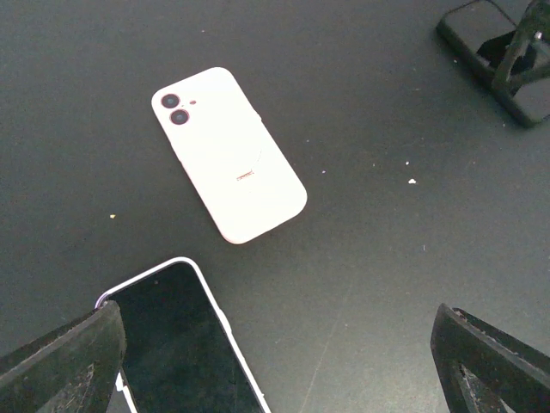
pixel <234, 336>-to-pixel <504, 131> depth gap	8.4 cm
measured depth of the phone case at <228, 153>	27.7 cm
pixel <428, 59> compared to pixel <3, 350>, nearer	pixel <3, 350>
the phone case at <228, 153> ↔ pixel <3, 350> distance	20.8 cm
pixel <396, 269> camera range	27.0 cm
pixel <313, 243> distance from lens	27.0 cm
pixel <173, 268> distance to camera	24.4 cm
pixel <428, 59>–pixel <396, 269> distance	22.4 cm
